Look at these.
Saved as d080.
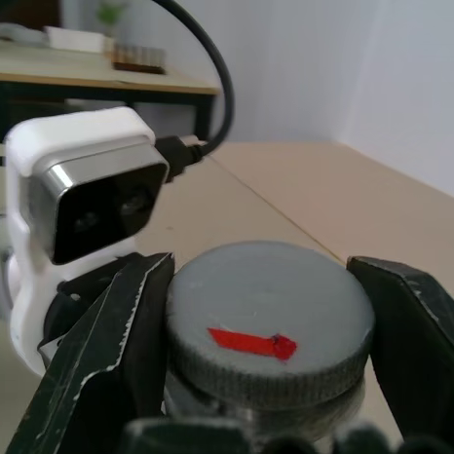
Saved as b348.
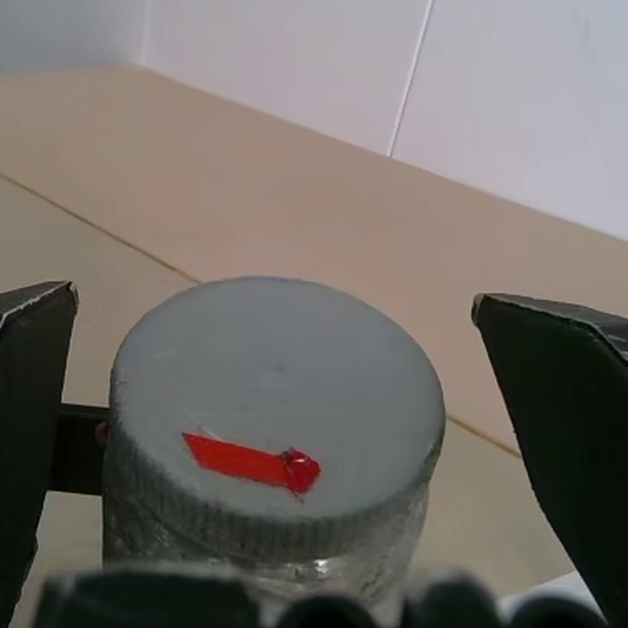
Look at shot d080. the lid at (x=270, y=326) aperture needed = 4.2 cm
